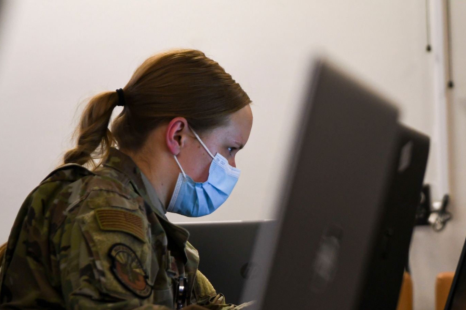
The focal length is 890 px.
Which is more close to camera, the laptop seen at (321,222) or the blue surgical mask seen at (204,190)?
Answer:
Closer: the laptop
